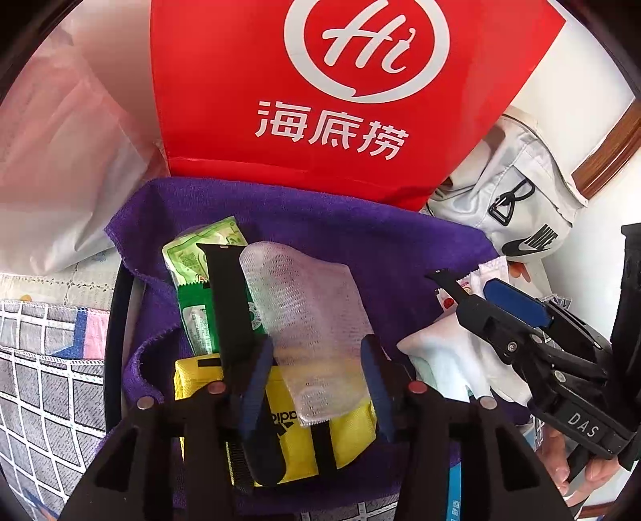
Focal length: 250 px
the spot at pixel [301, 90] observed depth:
4.1 inches
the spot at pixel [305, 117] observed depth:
4.8 inches
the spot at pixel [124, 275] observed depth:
4.7 inches
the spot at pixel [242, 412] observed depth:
2.7 inches
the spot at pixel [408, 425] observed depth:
2.6 inches
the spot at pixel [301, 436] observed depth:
4.3 inches
